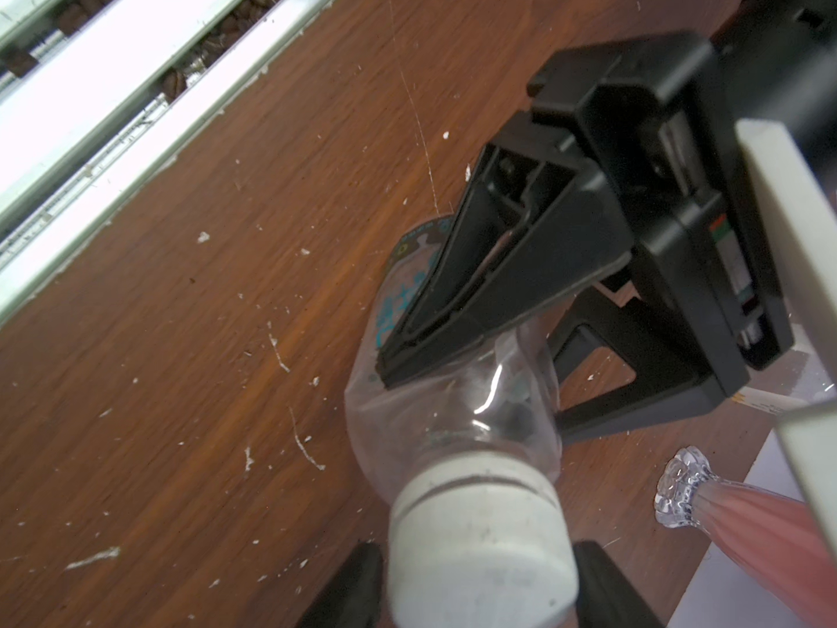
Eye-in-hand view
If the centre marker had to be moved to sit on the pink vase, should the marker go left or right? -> Right
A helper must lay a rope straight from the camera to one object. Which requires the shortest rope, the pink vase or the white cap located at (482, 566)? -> The white cap
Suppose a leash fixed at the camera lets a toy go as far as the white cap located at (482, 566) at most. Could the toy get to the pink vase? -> No
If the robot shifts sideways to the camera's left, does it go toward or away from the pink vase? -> Away from
